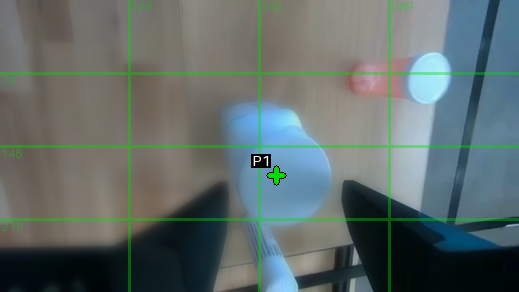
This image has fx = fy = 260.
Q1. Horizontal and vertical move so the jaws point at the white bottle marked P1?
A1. Left 0.006 m, then up 0.010 m

